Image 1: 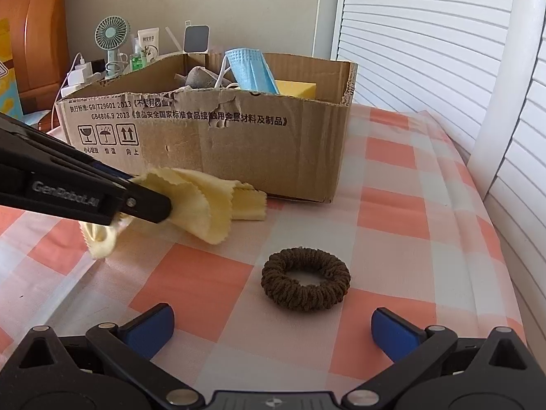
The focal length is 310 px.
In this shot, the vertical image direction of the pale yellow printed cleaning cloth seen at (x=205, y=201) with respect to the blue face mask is down.
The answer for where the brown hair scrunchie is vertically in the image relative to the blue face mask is down.
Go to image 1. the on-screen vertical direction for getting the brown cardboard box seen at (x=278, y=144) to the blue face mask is up
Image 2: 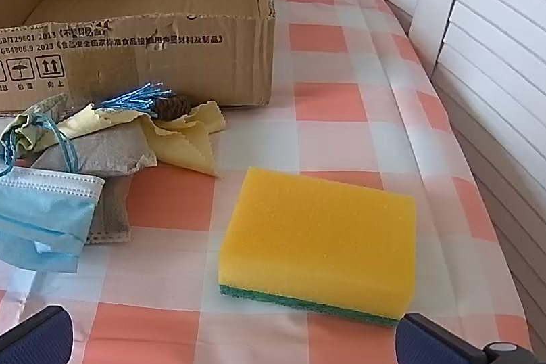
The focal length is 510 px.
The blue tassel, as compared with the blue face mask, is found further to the right in the image.
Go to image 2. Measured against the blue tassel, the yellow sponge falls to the right in the image.
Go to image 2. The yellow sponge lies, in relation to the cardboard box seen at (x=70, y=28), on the right side of it in the image.
